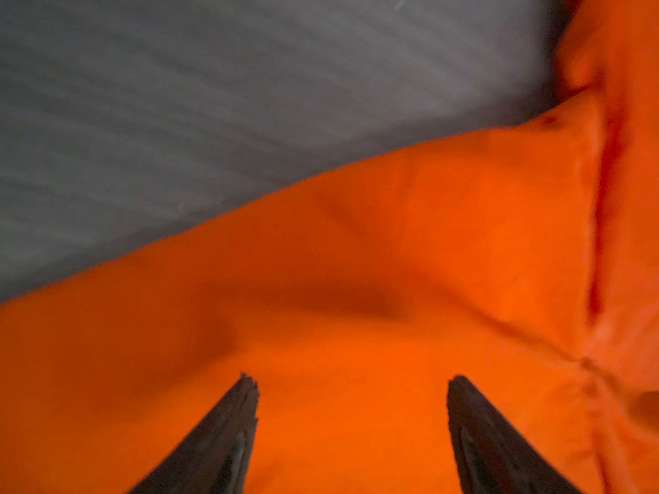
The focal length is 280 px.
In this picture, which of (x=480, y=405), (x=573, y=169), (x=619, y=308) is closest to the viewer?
(x=480, y=405)

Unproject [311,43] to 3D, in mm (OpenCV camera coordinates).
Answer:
(-8, -85, 122)

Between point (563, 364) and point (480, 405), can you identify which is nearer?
point (480, 405)

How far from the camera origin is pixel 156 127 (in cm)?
11.5

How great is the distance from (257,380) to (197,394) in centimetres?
2.5

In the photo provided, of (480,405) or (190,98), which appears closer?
(480,405)

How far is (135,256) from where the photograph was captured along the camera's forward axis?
0.393 ft

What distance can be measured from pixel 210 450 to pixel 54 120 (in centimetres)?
12.1

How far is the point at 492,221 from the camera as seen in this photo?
0.127m

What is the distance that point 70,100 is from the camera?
10.8 centimetres

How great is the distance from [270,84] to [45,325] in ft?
0.413

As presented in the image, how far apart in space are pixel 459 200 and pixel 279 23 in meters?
0.109

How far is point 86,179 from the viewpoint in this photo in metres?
0.113

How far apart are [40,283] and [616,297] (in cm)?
27.8

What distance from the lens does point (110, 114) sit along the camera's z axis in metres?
0.111

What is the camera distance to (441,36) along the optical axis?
0.434 ft

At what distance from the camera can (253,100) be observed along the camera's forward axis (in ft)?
0.394

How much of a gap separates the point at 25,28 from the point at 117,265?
82 mm

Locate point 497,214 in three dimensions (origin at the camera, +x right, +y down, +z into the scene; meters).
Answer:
(0.081, -0.015, 0.127)

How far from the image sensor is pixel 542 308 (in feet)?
0.445

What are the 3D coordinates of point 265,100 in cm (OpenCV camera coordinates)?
(-2.7, -6.0, 12.1)

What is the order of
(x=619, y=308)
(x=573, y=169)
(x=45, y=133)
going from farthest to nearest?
1. (x=619, y=308)
2. (x=573, y=169)
3. (x=45, y=133)

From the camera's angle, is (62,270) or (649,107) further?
(649,107)
